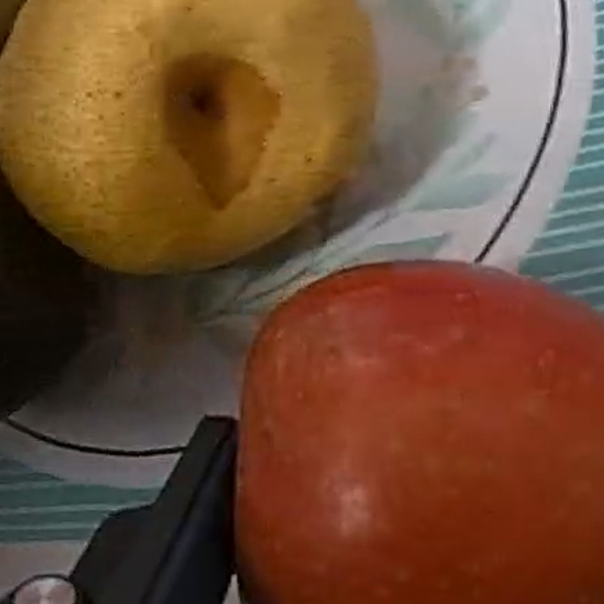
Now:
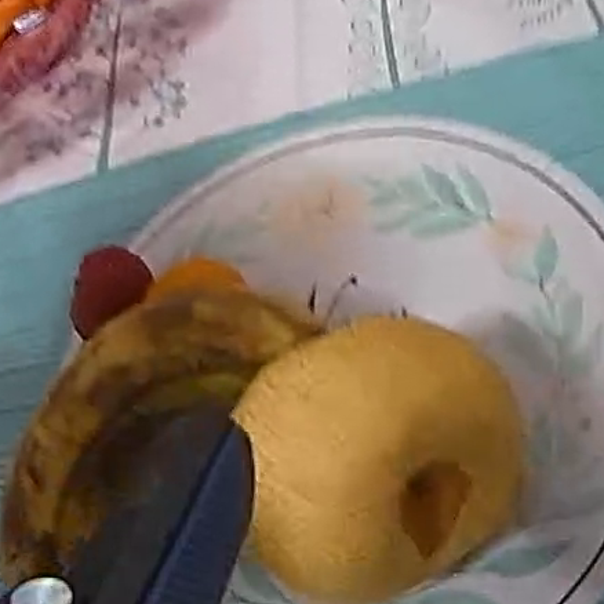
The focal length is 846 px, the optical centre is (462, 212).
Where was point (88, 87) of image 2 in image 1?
out of view
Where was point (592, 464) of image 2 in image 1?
[484, 142]
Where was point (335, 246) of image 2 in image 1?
out of view
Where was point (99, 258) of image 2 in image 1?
out of view
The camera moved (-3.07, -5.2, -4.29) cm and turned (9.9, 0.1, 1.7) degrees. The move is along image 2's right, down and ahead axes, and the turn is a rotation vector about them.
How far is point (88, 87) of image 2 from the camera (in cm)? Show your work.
In image 1: out of view, so can't triangulate
Depth ≈ 36.1 cm
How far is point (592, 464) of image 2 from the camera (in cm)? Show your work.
In image 1: (484, 142)
Lens distortion: too large to triangulate
Depth ≈ 21.8 cm
